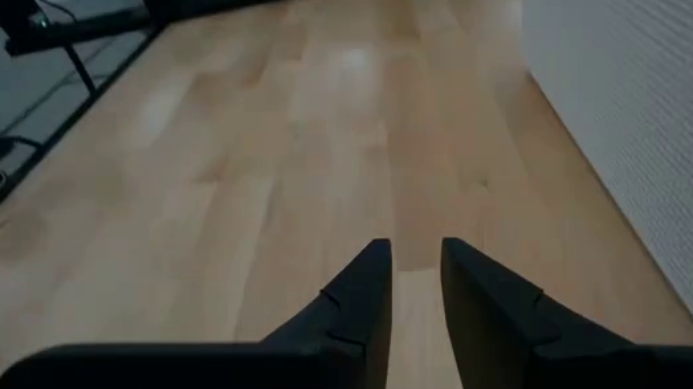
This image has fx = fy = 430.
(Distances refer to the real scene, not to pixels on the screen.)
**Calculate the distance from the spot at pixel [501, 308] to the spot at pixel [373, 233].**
0.193 metres.

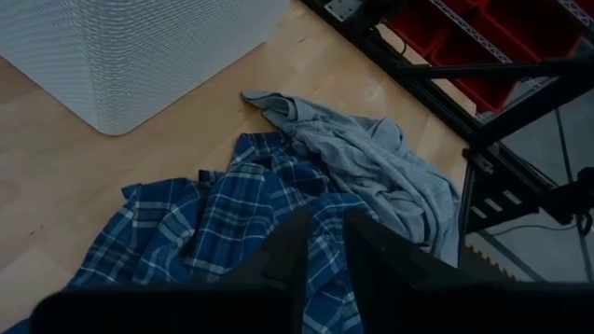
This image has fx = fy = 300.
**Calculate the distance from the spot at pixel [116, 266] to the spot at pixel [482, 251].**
2.090 metres.

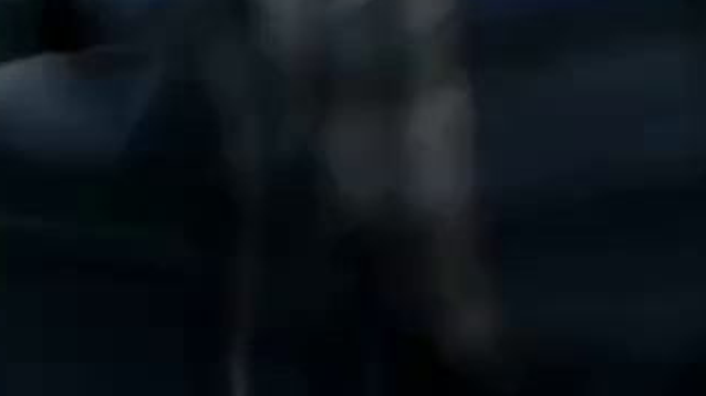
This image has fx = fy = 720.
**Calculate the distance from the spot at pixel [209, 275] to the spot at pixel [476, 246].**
0.041 metres.

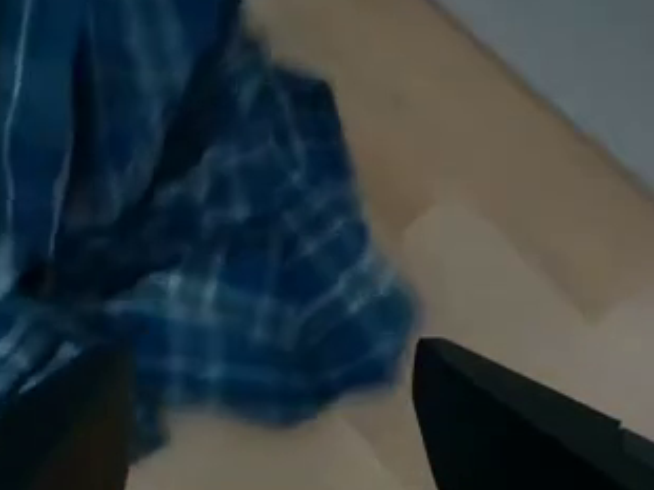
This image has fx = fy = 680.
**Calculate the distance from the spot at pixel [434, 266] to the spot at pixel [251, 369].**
0.116 metres.

